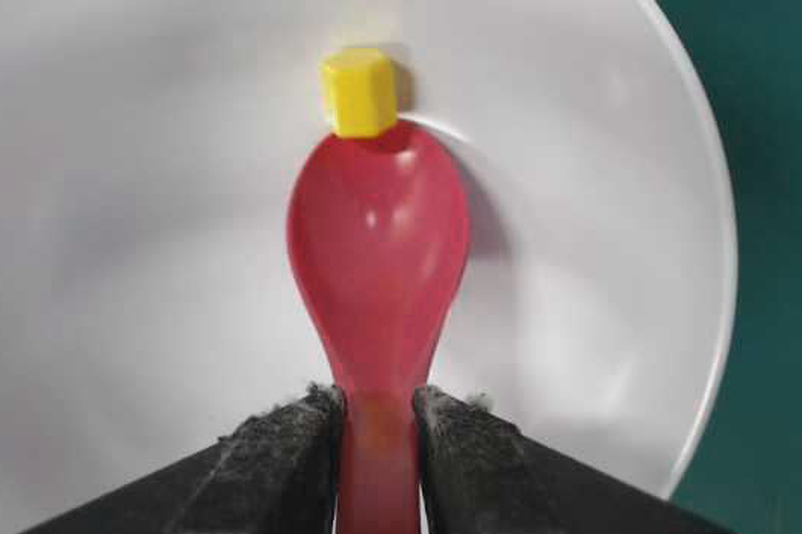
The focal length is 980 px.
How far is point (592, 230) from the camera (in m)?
0.199
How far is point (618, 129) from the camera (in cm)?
18.7
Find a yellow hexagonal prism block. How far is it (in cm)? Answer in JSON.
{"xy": [359, 91], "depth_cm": 19.7}
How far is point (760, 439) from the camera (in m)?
0.234
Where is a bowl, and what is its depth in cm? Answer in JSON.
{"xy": [117, 227], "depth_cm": 22.0}
